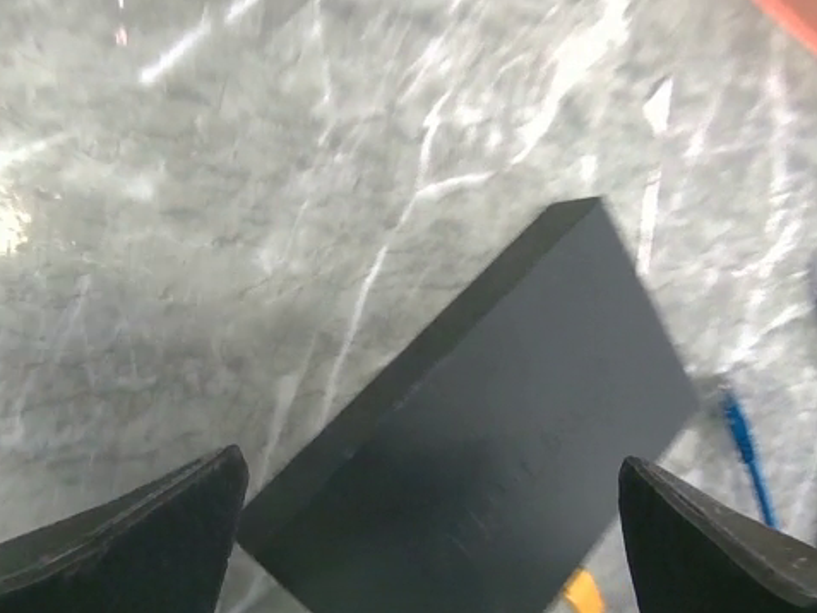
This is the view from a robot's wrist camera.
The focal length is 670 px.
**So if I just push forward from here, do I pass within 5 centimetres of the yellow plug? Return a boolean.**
false

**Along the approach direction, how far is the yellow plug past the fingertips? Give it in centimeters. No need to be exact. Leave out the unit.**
2

